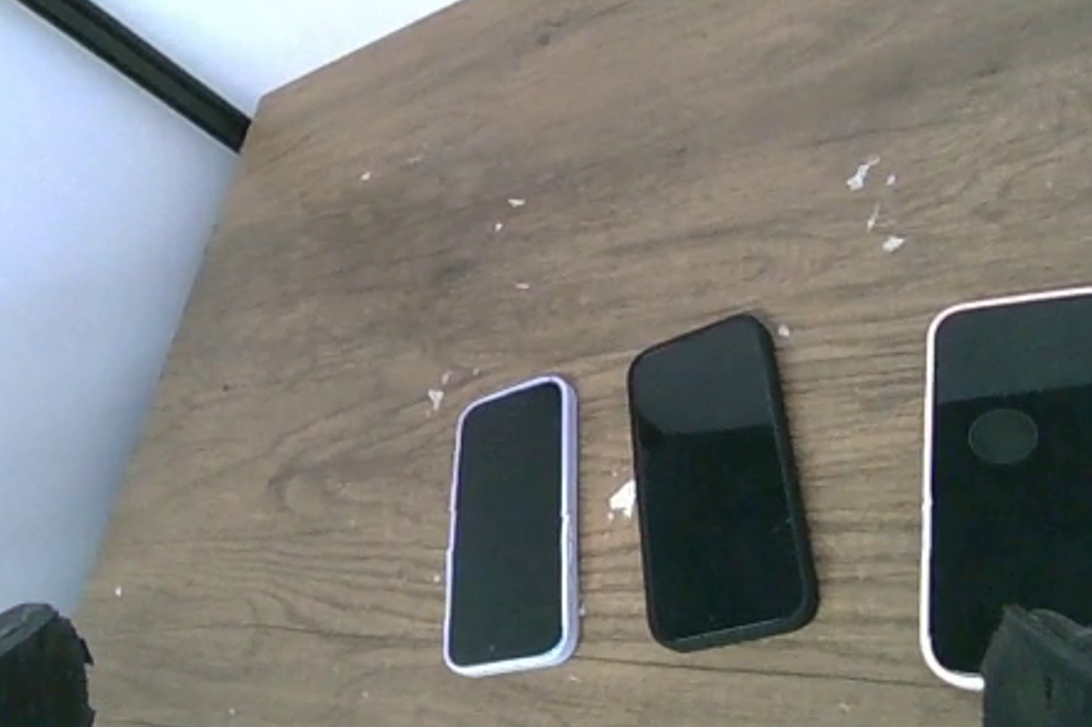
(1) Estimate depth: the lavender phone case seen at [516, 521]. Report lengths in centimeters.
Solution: Along the camera's viewing axis, the lavender phone case seen at [516, 521] is 49.5 cm out.
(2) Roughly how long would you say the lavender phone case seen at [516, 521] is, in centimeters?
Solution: Tip to tip, the lavender phone case seen at [516, 521] measures about 15.2 cm.
